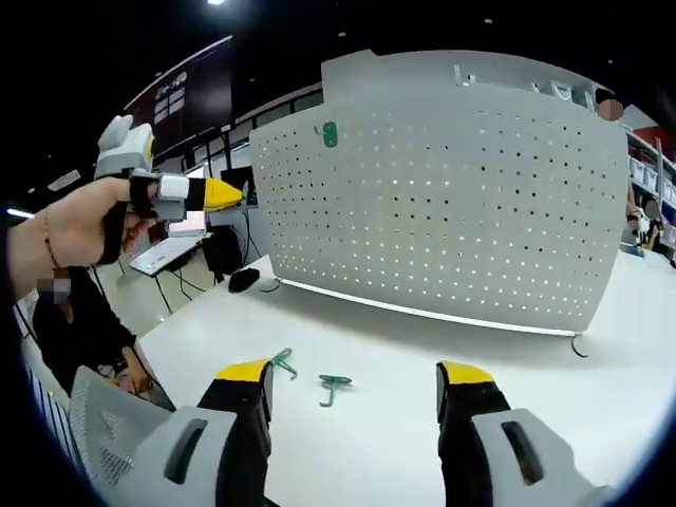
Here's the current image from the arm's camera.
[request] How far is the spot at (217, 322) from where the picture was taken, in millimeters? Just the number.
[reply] 403
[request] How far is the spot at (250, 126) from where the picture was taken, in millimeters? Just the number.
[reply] 3738
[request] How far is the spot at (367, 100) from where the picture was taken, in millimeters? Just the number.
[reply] 272
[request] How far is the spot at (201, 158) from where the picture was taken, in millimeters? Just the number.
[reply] 4319
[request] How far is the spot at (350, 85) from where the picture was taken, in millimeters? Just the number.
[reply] 2321
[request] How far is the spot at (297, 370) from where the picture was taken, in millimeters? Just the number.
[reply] 295
